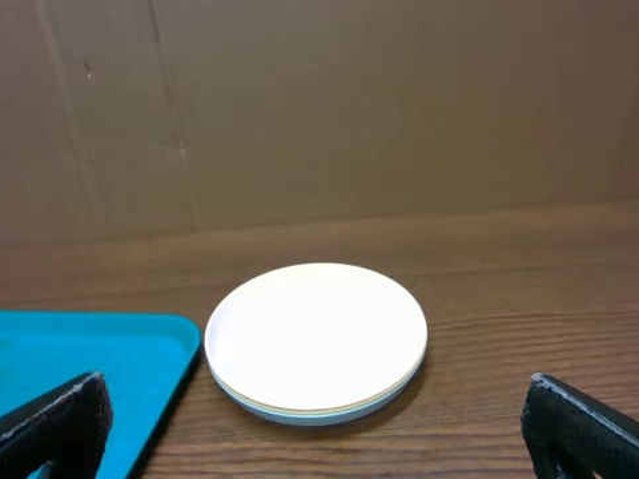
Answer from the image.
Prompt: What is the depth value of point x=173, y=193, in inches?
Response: 24.5 inches or so.

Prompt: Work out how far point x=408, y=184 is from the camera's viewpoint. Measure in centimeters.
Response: Roughly 61.9 centimeters from the viewpoint.

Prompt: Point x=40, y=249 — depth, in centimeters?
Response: About 62.6 centimeters.

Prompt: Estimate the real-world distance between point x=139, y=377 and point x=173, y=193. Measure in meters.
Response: My estimate is 0.323 meters.

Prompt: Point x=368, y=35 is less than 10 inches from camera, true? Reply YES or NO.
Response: NO.

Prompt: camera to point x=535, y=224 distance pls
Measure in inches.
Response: Looks like 22.4 inches.

